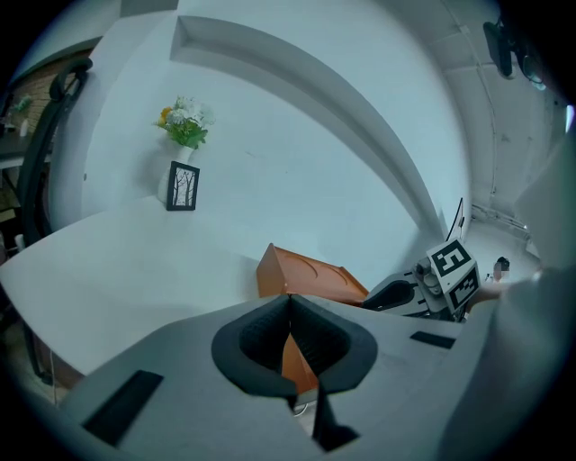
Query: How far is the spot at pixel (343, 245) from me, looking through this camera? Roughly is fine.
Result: Approx. 955 mm
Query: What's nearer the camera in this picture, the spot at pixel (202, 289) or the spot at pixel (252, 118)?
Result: The spot at pixel (202, 289)
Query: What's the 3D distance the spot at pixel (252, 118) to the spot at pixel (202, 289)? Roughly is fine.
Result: Approx. 725 mm
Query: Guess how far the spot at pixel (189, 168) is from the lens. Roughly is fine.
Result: Approx. 413 mm
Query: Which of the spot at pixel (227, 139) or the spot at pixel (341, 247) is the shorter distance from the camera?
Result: The spot at pixel (227, 139)
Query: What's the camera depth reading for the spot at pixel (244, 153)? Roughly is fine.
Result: Approx. 575 mm
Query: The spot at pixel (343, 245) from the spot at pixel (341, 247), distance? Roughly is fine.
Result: Approx. 20 mm
